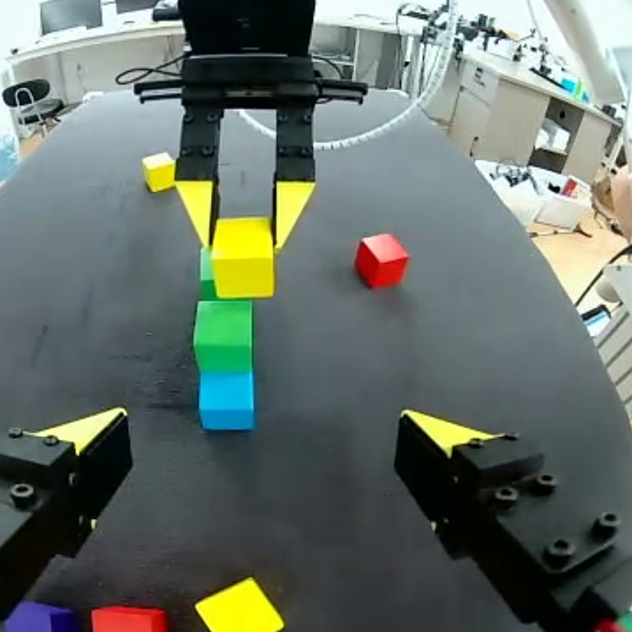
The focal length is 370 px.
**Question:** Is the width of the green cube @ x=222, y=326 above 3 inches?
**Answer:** no

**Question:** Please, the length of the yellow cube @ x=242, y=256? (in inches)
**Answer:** About 1.8 inches, I think.

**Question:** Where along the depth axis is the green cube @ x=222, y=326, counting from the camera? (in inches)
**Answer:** Roughly 7.8 inches.

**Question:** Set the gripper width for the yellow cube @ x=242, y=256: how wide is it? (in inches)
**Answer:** That'd be about 1.3 inches.

